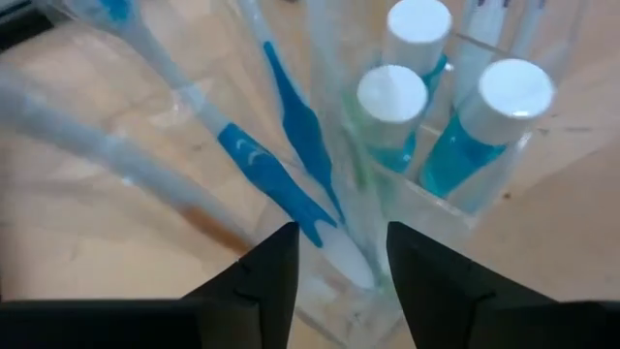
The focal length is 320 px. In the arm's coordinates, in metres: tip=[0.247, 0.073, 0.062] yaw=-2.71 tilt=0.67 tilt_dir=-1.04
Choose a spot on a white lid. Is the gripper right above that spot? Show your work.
White lid: pixel (502, 110)
Going straight down, the gripper lands at: (340, 251)
Error right in the picture ≈ 0.050 m
Error up in the picture ≈ 0.034 m
Picture right, in the arm's axes = (cos(yaw), sin(yaw)) = (cos(-2.71), sin(-2.71)) = (-0.908, -0.418)
Picture up, in the arm's axes = (-sin(yaw), cos(yaw)) = (0.418, -0.908)
Move = error right × picture right + error up × picture up = 0.050 × (-0.908, -0.418) + 0.034 × (0.418, -0.908) = (-0.031, -0.052) m
New position = tip + move = (0.247, 0.073) + (-0.031, -0.052) = (0.216, 0.021) m
Distance to move = √((-0.031)² + (-0.052)²) = 0.061 m
Lined up (within 0.02 m)? 0.061 ≥ 0.02, so no
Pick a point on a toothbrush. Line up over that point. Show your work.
Toothbrush: pixel (112, 15)
Going straight down, the gripper lands at: (340, 251)
Error right in the picture ≈ -0.186 m
Error up in the picture ≈ 0.197 m
Picture right, in the arm's axes = (cos(yaw), sin(yaw)) = (cos(-2.71), sin(-2.71)) = (-0.908, -0.418)
Picture up, in the arm's axes = (-sin(yaw), cos(yaw)) = (0.418, -0.908)
Move = error right × picture right + error up × picture up = -0.186 × (-0.908, -0.418) + 0.197 × (0.418, -0.908) = (0.251, -0.101) m
New position = tip + move = (0.247, 0.073) + (0.251, -0.101) = (0.498, -0.028) m
Distance to move = √(0.251² + (-0.101)²) = 0.271 m
Lined up to begin with (within 0.02 m)? 0.271 ≥ 0.02, so no
